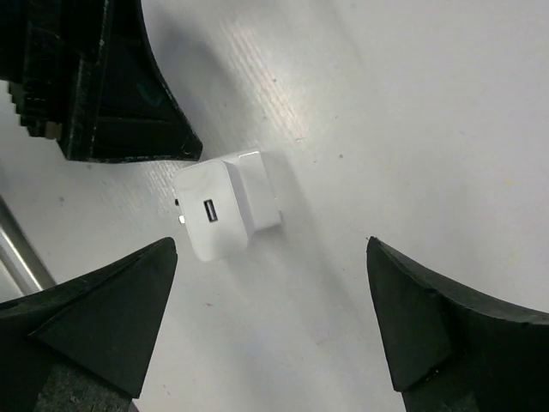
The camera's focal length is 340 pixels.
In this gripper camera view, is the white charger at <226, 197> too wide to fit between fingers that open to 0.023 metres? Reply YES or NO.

YES

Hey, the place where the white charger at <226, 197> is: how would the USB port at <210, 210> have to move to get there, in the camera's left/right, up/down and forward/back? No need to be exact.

0.01 metres right / 0.01 metres up / 0.00 metres back

